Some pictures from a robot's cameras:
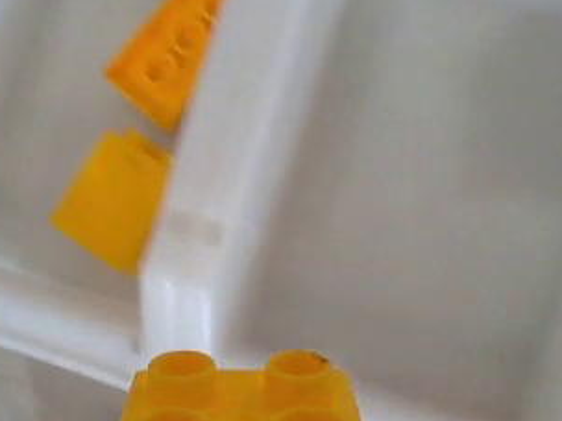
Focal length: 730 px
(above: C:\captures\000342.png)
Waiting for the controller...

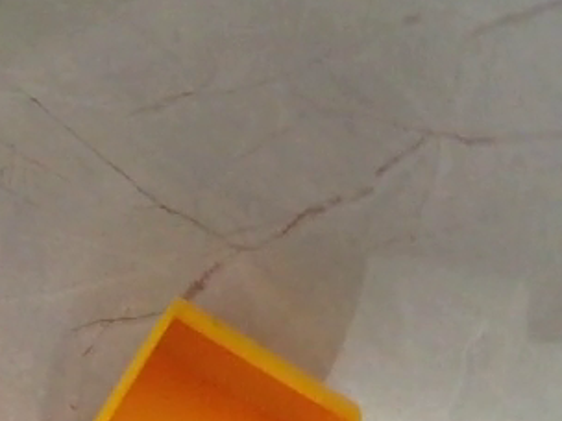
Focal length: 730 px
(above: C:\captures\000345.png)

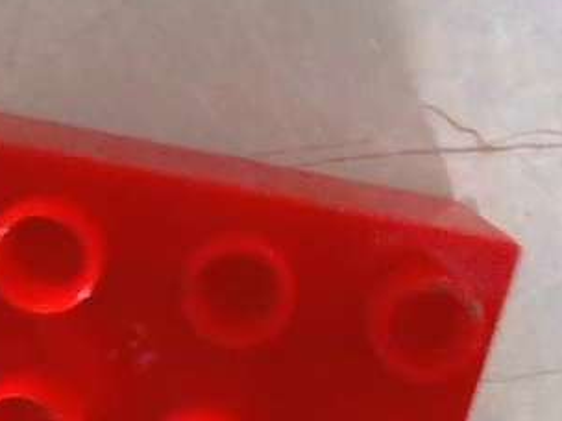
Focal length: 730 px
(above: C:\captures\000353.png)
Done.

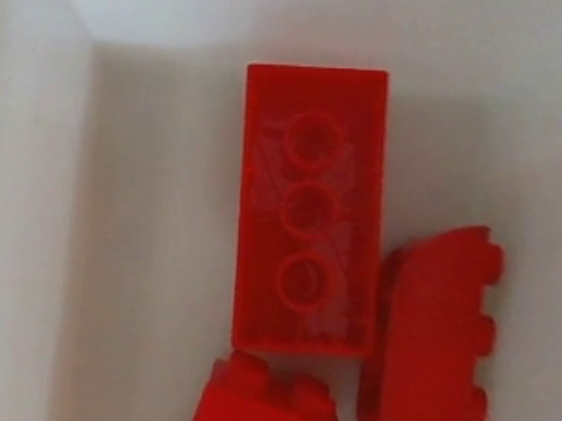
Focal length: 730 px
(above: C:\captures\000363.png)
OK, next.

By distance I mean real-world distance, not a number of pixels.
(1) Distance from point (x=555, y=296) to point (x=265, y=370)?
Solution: Just about 0.063 metres.
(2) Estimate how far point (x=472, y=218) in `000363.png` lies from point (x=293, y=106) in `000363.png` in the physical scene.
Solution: About 0.057 metres apart.
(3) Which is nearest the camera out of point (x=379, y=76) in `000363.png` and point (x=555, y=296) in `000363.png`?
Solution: Point (x=555, y=296) in `000363.png` sits closer.
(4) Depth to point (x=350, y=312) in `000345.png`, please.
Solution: That's 0.122 metres.
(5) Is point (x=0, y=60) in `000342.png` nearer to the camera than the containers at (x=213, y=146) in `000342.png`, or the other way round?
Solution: The containers at (x=213, y=146) in `000342.png`.
